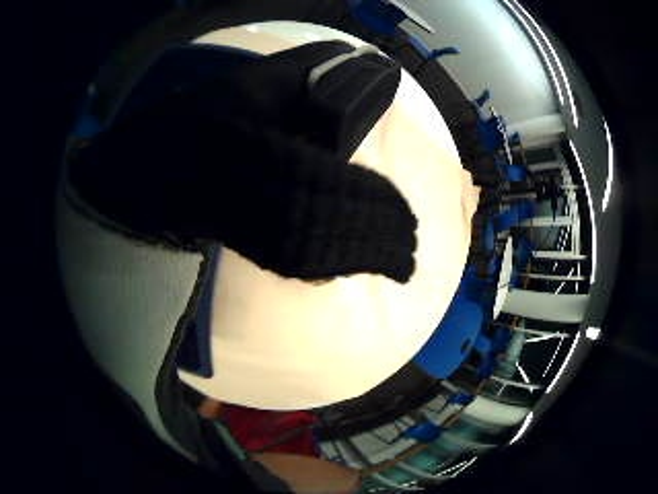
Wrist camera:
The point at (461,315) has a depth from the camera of 63.8 cm.
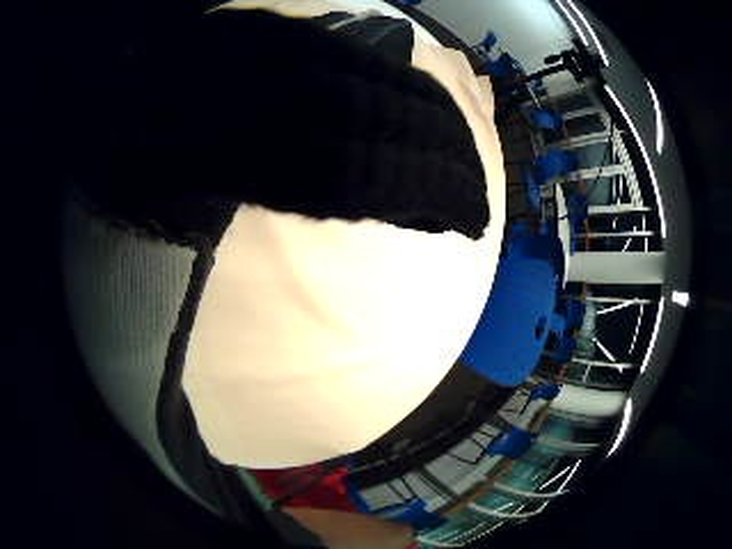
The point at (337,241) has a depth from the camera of 15.6 cm.
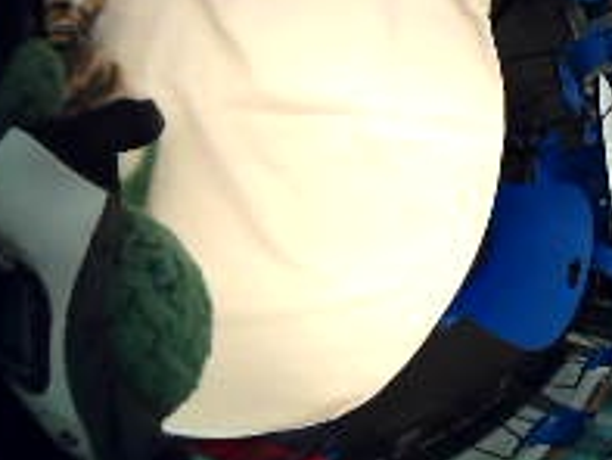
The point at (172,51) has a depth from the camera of 17.4 cm.
